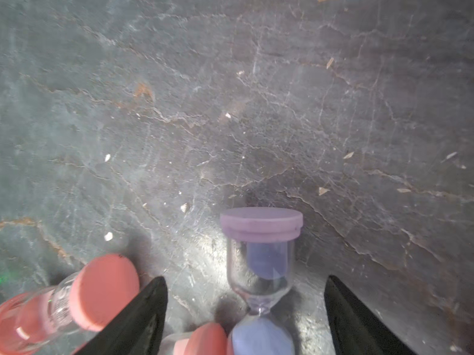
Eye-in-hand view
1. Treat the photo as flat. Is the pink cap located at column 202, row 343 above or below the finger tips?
below
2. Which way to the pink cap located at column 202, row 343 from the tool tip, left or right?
left
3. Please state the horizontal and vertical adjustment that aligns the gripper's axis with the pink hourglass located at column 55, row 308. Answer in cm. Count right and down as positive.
[-12.9, 4.6]
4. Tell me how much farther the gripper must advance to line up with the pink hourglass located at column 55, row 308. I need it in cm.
2.1
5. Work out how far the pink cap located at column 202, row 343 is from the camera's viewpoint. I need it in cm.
11.1
